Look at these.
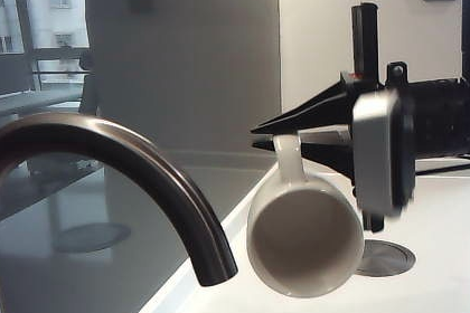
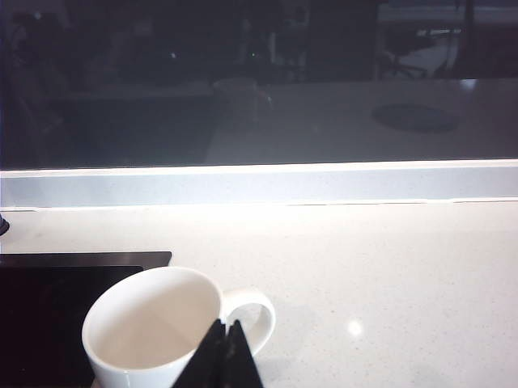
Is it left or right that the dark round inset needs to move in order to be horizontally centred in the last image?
left
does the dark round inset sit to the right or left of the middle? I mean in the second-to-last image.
left
